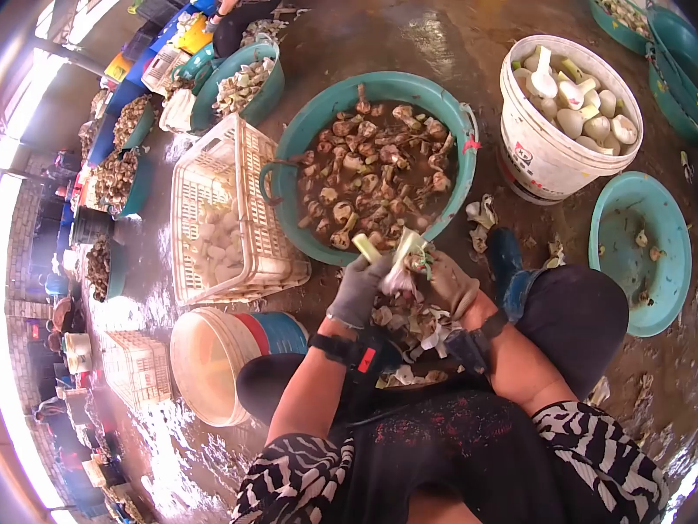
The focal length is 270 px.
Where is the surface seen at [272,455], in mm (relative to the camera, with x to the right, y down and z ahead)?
(-86, 210, 230)

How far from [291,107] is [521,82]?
90.2 cm

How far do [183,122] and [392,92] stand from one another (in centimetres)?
101.4

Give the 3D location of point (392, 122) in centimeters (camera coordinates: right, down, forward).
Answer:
(11.4, -38.0, 66.0)

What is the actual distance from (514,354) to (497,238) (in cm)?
38.2

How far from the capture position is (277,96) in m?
0.97

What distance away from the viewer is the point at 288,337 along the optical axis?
0.71 m

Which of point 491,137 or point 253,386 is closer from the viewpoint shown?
point 253,386

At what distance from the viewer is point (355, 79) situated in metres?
0.63

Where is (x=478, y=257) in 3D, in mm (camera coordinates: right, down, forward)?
(328, -12, 629)

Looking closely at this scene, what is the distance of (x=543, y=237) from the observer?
56.6 cm

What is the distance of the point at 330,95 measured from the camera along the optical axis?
26.15 inches

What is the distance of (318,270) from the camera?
838 mm

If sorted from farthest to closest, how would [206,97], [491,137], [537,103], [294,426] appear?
[206,97] → [491,137] → [537,103] → [294,426]

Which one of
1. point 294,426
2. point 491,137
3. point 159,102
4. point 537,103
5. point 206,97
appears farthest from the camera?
point 159,102

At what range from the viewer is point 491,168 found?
2.057 feet

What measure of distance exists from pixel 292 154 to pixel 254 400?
0.65 m

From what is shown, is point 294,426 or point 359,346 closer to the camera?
point 294,426

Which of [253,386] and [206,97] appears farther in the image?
[206,97]

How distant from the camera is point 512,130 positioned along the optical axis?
1.343 ft

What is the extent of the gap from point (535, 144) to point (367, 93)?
49.3cm

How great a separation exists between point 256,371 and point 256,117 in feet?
3.20

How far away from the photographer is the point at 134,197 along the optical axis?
1.55m
